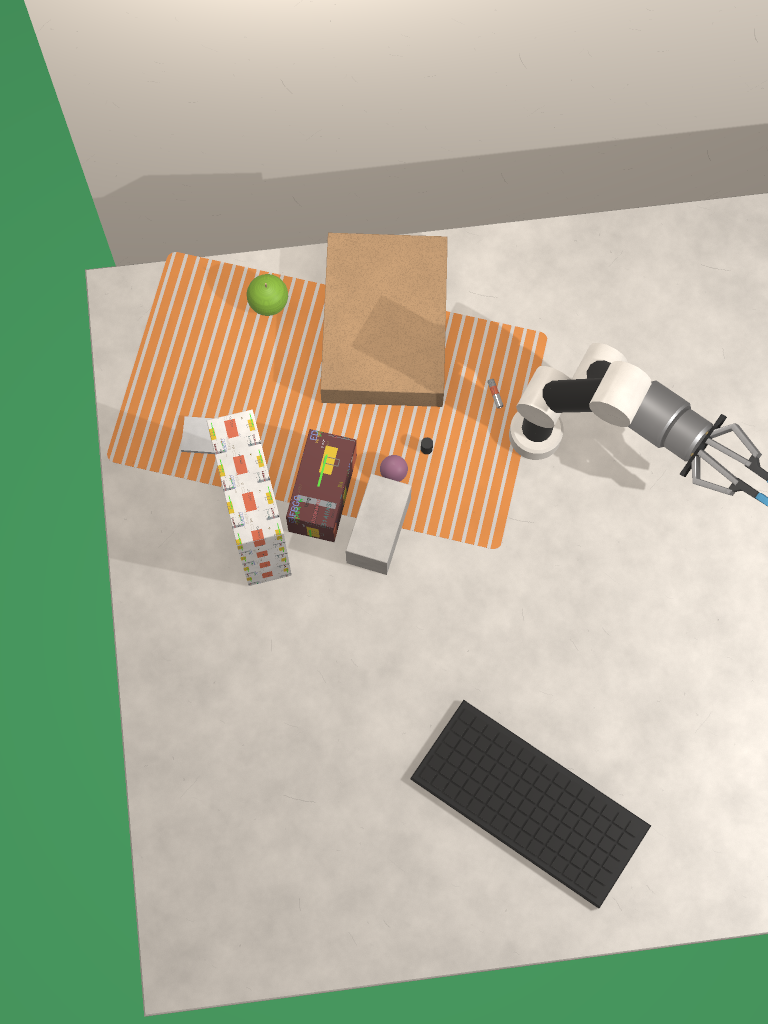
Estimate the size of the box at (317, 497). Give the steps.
Real size ≈ 14.6 cm
Edge pixels: (308, 535), (334, 435)
Size in pixels = √((334 - 308)² + (535 - 435)²) = 103 px
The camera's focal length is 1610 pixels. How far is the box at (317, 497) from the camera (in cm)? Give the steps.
Depth = focal length · real size / size in pixels = 1610 · 14.6 / 103 = 228.2 cm
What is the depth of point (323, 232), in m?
2.929
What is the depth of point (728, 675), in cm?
222.9
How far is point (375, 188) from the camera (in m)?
2.798
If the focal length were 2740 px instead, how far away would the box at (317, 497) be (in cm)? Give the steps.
Depth = focal length · real size / size in pixels = 2740 · 14.6 / 103 = 388.4 cm
